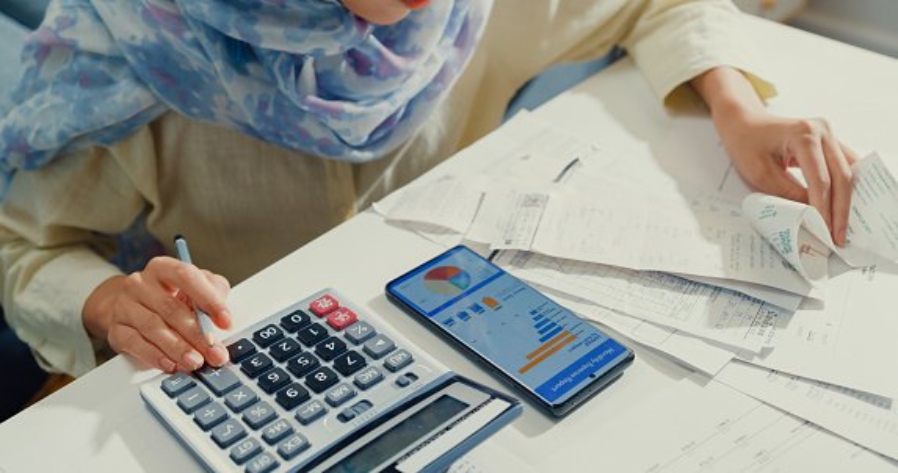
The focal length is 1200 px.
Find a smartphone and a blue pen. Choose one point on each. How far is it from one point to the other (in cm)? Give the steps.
Smartphone: pixel (511, 328), depth ≈ 77.6 cm
Blue pen: pixel (193, 306), depth ≈ 79.7 cm
Gap across the image ≈ 21.0 cm
Depth gap = 79.7 - 77.6 = 2.1 cm
Straight-line distance = sqrt(gap across the image^2 + depth gap^2) = sqrt(21.0^2 + 2.1^2) = 21.1 cm
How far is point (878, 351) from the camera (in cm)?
77.1
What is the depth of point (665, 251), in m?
0.851
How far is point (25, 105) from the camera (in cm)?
95.4
